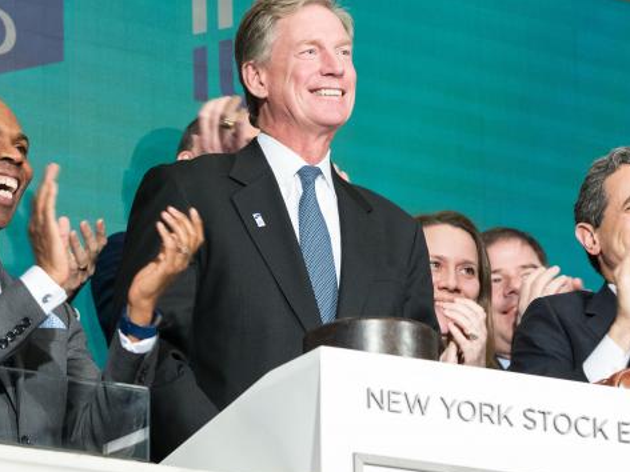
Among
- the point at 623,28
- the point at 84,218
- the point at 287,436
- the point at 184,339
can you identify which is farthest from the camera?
the point at 623,28

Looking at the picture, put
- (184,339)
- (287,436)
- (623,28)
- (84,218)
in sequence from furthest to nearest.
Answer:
(623,28) → (84,218) → (184,339) → (287,436)

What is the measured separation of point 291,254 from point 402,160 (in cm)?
173

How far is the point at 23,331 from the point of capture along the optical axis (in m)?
4.15

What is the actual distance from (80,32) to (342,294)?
1605 mm

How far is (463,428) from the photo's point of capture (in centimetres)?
374

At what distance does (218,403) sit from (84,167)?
1599 millimetres

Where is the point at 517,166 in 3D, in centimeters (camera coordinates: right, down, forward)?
(56, -19, 654)

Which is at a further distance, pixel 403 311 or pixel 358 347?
pixel 403 311

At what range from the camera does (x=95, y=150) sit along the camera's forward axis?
19.4ft

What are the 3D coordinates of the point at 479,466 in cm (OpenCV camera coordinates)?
(26, 36, 371)

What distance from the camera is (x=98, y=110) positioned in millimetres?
5930

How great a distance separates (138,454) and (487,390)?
0.58 m

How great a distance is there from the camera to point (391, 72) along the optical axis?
6.40 m

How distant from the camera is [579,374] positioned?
4.77m

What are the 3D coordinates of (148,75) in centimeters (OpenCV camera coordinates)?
(-43, -41, 603)

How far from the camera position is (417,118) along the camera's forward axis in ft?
21.1

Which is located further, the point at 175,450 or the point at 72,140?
the point at 72,140

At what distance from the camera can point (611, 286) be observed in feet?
16.7

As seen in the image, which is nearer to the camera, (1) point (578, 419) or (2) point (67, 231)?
(1) point (578, 419)

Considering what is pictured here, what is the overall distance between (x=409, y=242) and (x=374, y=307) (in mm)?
263

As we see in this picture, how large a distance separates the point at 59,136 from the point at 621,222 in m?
1.42

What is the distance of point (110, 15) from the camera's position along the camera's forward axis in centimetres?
602
